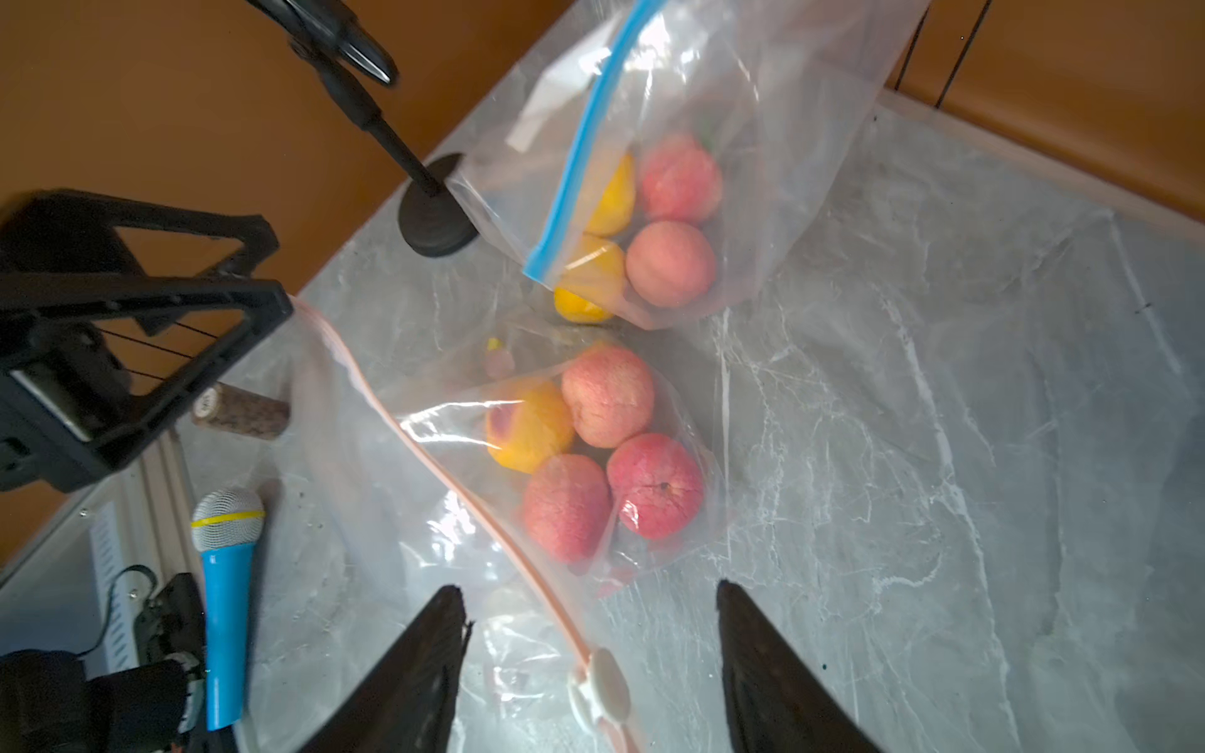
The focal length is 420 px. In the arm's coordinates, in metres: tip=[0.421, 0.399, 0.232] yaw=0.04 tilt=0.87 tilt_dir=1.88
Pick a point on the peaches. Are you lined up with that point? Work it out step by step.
Peaches: pixel (609, 394)
Spot straight below the gripper: (685, 565)
Offset right in the picture ≈ -0.038 m
Offset up in the picture ≈ 0.100 m
Picture right, in the arm's axes = (cos(yaw), sin(yaw)) = (cos(0.04), sin(0.04)) = (0.999, 0.040)
Picture up, in the arm's axes = (-sin(yaw), cos(yaw)) = (-0.040, 0.999)
Move = offset right × picture right + offset up × picture up = -0.038 × (0.999, 0.040) + 0.100 × (-0.040, 0.999) = (-0.042, 0.098) m
New position = tip + move = (0.421, 0.399) + (-0.042, 0.098) = (0.379, 0.497) m
Distance to move = √((-0.042)² + 0.098²) = 0.107 m
Lined up (within 0.02 m)? 0.107 ≥ 0.02, so no
